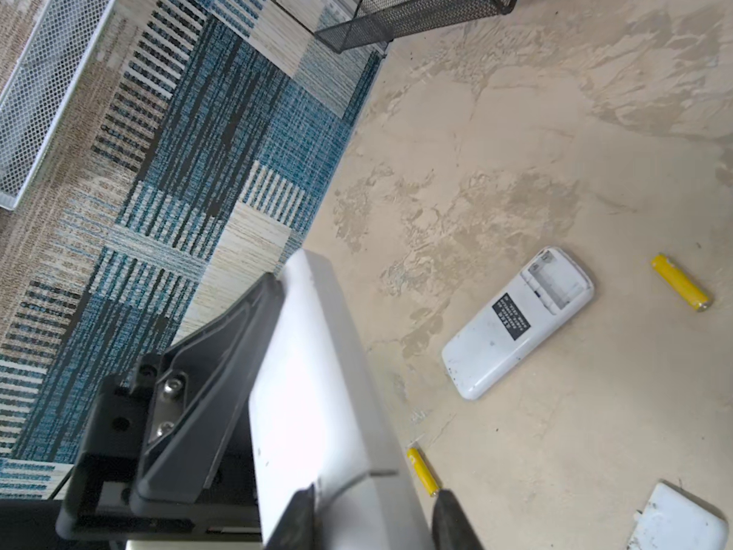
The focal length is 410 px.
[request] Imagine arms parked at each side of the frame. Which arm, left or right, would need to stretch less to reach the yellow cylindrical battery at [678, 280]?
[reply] Right
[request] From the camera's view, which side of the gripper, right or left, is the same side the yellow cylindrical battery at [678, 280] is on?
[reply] Right
